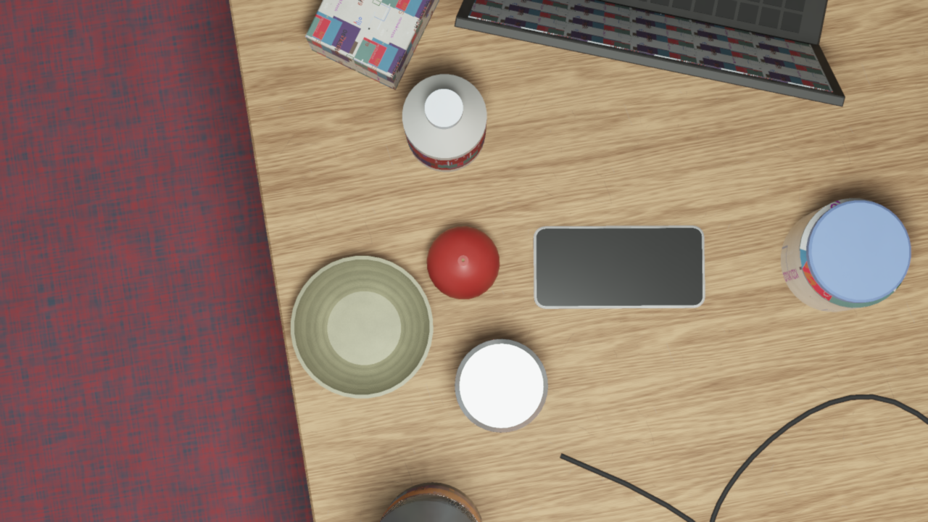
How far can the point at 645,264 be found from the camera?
4.889 feet

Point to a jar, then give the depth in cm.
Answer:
(846, 255), 138.5 cm

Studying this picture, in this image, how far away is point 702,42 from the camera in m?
1.41

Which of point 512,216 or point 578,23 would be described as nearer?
point 578,23

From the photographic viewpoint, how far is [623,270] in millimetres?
1490

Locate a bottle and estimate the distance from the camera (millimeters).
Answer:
(444, 122), 1368 millimeters

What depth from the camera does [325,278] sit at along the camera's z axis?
4.829ft

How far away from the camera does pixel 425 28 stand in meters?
1.51

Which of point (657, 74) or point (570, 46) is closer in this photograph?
point (570, 46)

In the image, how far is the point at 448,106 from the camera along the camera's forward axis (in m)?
1.37

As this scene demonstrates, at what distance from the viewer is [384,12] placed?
57.05 inches

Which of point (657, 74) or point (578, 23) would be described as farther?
point (657, 74)

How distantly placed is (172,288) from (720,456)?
0.87m

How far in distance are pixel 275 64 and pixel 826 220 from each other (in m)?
0.49

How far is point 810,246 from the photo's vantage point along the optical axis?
1.39m

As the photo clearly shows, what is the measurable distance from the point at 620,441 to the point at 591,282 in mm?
137

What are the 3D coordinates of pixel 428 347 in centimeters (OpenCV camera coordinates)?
(-2.9, 7.2, 145.7)

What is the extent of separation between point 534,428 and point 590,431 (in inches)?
1.87

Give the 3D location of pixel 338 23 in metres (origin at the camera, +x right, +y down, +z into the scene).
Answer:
(-0.104, -0.197, 1.448)
